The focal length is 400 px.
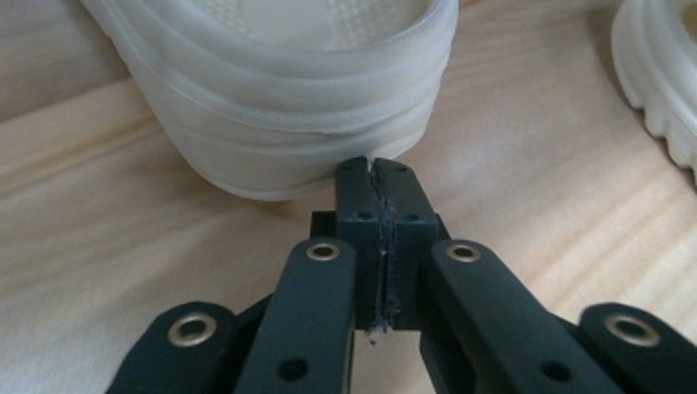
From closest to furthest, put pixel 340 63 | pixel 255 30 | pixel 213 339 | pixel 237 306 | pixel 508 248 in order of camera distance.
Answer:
pixel 213 339
pixel 340 63
pixel 237 306
pixel 508 248
pixel 255 30

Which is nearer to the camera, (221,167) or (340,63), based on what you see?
(340,63)

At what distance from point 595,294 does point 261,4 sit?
16.4 cm

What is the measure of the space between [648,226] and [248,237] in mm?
143

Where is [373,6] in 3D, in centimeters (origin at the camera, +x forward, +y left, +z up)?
(15.1, -0.9, 7.3)

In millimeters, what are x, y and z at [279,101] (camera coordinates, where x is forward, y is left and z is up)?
(87, 15, 21)

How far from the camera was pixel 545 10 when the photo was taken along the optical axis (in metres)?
0.206

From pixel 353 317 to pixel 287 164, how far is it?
4.7cm

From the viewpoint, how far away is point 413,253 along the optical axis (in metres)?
0.082

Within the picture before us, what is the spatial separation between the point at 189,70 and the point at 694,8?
0.186 m

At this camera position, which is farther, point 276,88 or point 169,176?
point 169,176

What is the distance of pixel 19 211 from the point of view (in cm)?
12.0

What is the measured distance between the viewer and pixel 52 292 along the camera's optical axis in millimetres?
110

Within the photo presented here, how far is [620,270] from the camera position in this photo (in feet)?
0.443

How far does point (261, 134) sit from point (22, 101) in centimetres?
9.8

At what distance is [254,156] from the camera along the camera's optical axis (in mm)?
110

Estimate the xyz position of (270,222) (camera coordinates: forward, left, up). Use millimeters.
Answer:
(128, 25, -8)

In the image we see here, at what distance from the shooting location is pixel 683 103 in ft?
0.507

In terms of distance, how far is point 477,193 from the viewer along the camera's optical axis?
0.472 feet

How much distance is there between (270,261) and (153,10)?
73mm

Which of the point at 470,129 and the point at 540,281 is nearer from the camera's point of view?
the point at 540,281

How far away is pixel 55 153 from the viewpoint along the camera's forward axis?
12.6 cm

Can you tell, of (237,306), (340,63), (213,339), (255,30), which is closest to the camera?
(213,339)
